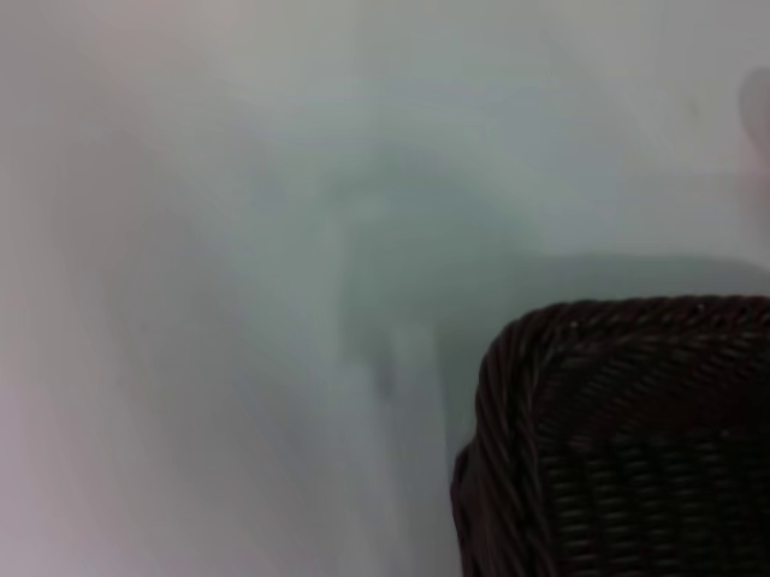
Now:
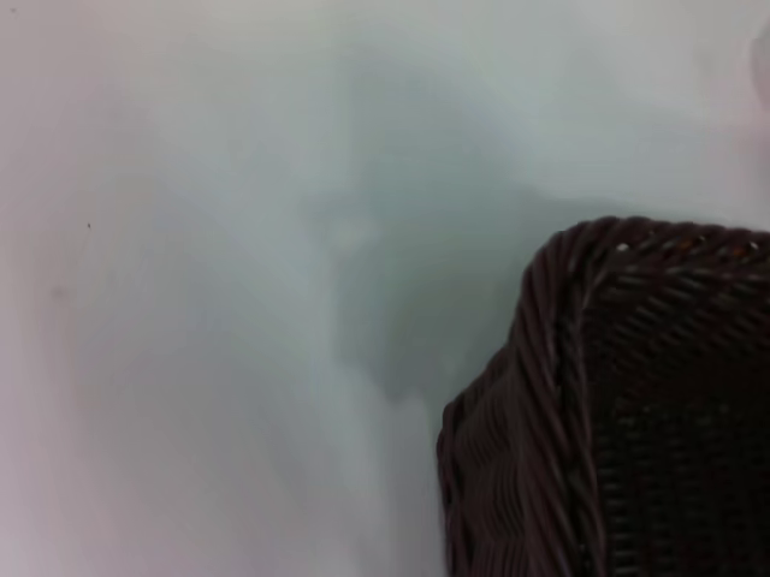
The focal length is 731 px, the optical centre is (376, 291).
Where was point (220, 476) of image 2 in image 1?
[268, 532]
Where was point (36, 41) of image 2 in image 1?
[94, 171]
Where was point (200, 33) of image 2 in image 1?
[229, 147]
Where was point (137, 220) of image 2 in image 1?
[186, 314]
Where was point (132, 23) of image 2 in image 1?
[172, 146]
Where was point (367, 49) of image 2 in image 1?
[374, 144]
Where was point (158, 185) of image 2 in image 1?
[201, 283]
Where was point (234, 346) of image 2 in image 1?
[273, 417]
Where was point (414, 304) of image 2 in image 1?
[429, 366]
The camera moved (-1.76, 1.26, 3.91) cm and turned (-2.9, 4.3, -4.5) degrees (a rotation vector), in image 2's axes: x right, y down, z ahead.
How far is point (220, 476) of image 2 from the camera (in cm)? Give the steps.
Match in image 1: (268, 532)
Lens distortion: small
Without the rotation = (268, 532) rotated by (2.9, -4.3, 4.5) degrees = (196, 484)
Parallax in x = 196 - 220 = -24 px
Pixels from centre = 196 - 376 = -180 px
Depth = (focal length * move right - pixels from centre * move ahead) / parallax = (731 * (-1.76) - (-180) * 3.91) / (-24) = (-1286.56 - (-703.8)) / (-24) = -582.76 / (-24) = 24.3 cm
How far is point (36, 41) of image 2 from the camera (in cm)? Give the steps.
Match in image 1: (94, 171)
Lens distortion: small
Without the rotation = (94, 171) rotated by (2.9, -4.3, 4.5) degrees = (38, 103)
Parallax in y = 103 - 41 = 62 px
Pixels from centre = 103 - 291 = -188 px
Depth = (focal length * move down - pixels from centre * move ahead) / parallax = (731 * 1.26 - (-188) * 3.91) / 62 = (921.06 - (-735.08)) / 62 = 1656.14 / 62 = 26.7 cm
